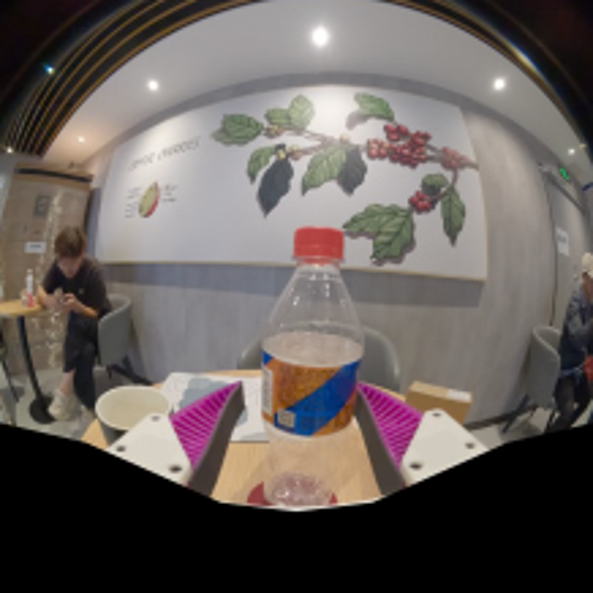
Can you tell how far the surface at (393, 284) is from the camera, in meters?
It's roughly 1.154m from the lens.

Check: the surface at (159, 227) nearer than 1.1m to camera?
Nope.

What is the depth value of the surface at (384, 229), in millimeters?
Estimated at 1094mm.

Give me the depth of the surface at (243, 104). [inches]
Somewhere near 45.1in.

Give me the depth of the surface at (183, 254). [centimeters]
About 134.6cm from the camera.

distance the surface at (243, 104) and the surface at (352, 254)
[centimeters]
Close to 122.2cm.

